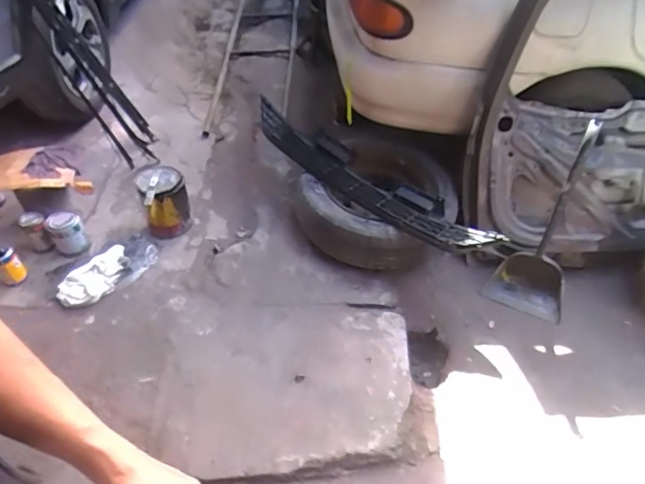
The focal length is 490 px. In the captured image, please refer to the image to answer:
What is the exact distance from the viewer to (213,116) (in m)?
2.337

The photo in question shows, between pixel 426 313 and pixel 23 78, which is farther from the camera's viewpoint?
pixel 23 78

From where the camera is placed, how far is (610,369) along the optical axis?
148.0 centimetres

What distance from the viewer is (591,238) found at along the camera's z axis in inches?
64.65

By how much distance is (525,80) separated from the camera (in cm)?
158.7

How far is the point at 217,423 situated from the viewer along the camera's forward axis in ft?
4.524

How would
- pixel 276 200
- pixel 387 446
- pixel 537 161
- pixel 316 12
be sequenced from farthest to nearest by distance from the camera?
pixel 316 12
pixel 276 200
pixel 537 161
pixel 387 446

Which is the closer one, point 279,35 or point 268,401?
point 268,401

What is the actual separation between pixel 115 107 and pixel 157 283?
0.812 metres

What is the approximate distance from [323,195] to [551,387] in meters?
0.950

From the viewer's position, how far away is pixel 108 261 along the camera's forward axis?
5.501ft

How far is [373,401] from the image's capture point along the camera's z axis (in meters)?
1.367

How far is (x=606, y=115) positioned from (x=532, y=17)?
513 mm

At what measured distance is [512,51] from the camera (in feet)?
4.989

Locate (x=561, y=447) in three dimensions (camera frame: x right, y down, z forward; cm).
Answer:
(67.8, 58.3, 136.6)

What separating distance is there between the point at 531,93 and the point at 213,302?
4.167ft

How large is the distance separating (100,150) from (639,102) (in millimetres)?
2055

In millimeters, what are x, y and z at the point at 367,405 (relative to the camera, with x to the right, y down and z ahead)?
(126, 452, 1361)

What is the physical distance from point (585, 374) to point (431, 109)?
1.005m

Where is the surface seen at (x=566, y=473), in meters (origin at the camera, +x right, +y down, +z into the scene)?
(0.679, 0.643, 1.336)

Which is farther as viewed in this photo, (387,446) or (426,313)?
(426,313)

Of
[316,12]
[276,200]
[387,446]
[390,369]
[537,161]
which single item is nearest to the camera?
[387,446]

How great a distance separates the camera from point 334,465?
4.198 feet
